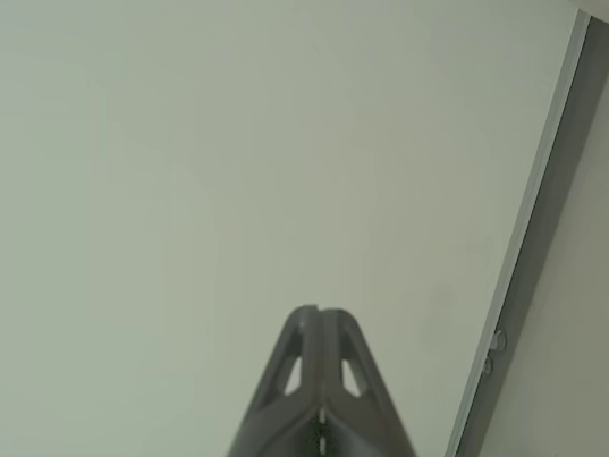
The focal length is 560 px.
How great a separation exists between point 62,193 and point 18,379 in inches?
12.33

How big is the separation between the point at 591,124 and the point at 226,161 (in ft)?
1.624

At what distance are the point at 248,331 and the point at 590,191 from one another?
1.698 feet

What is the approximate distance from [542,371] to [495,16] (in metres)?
0.508

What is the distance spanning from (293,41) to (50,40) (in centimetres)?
28.0

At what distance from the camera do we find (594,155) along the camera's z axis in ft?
2.471

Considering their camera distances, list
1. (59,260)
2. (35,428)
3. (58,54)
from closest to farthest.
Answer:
(58,54) → (59,260) → (35,428)

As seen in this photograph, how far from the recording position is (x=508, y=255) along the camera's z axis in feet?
2.683

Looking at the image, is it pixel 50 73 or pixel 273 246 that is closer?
pixel 50 73

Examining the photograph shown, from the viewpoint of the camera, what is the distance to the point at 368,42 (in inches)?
27.07

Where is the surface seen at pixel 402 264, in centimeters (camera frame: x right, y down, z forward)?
(14.3, 5.5, 80.8)

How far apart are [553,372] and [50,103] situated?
2.531ft

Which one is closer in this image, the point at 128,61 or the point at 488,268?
the point at 128,61

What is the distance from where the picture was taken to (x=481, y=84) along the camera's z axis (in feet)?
2.357

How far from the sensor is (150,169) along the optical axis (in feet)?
2.366

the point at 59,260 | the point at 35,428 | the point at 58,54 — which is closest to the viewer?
the point at 58,54

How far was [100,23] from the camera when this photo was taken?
65.3 cm

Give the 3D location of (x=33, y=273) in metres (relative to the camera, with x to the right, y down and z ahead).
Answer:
(-0.372, 0.064, 0.758)

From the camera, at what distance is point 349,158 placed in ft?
2.430

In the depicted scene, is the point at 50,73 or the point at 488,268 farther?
the point at 488,268

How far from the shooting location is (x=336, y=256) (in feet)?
2.607

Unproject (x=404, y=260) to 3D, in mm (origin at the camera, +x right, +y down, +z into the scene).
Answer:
(146, 48, 805)

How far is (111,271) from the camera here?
77.0cm
